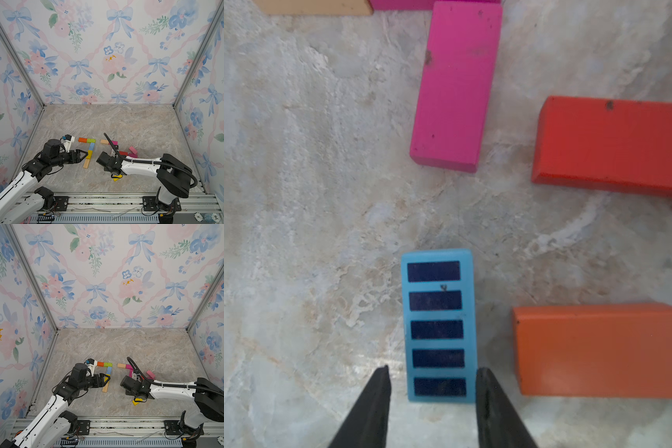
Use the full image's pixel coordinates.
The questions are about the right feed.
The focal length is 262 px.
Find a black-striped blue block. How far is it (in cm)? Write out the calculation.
Location: (437, 324)
Edge pixels: (405, 328), (475, 325)
Size in the image = sqrt((475 - 405)^2 + (328 - 325)^2) = 70 px
Real size: about 2.8 cm
Distance = focal length * real size / size in the image = 262 * 2.8 / 70 = 10.5 cm
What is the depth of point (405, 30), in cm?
12.6
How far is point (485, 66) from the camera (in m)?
0.106
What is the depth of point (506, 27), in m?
0.119
